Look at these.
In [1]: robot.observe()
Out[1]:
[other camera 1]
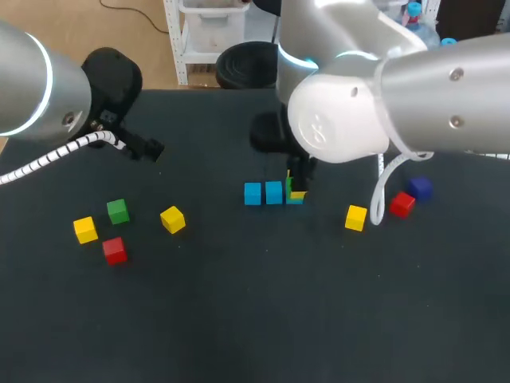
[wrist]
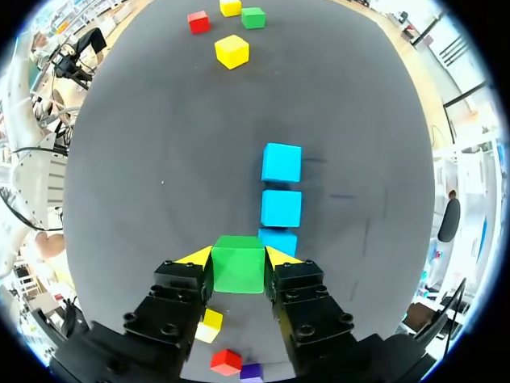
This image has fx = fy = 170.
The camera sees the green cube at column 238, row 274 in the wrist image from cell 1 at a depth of nine centimetres.
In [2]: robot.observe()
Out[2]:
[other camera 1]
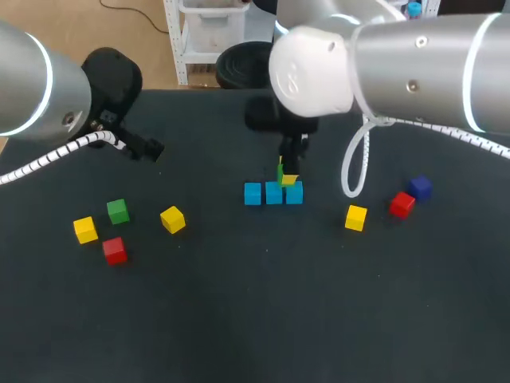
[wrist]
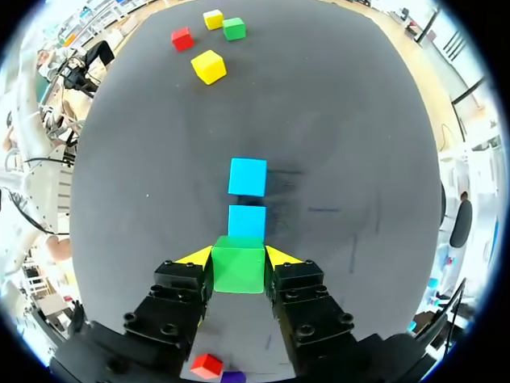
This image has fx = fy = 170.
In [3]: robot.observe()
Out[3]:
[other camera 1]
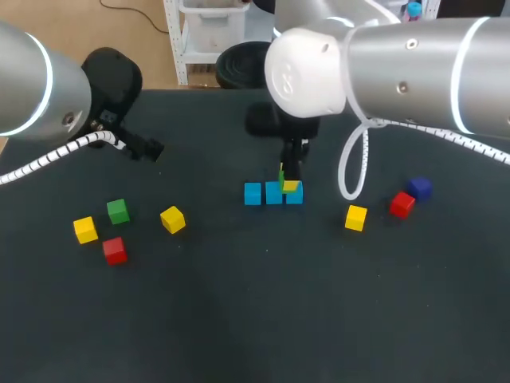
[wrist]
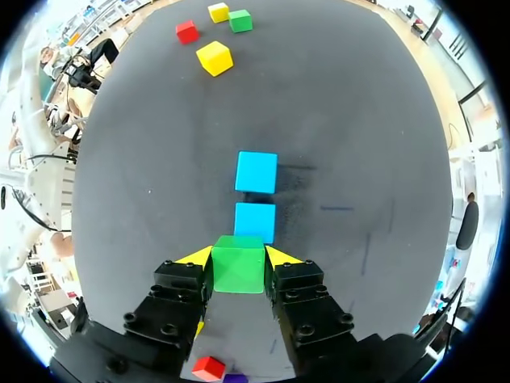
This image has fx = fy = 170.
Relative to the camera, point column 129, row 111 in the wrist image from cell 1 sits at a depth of sixteen centimetres.
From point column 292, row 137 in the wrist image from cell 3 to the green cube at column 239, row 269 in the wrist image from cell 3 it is thirteen centimetres.
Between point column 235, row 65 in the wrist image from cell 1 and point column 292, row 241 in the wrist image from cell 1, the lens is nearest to point column 292, row 241 in the wrist image from cell 1.
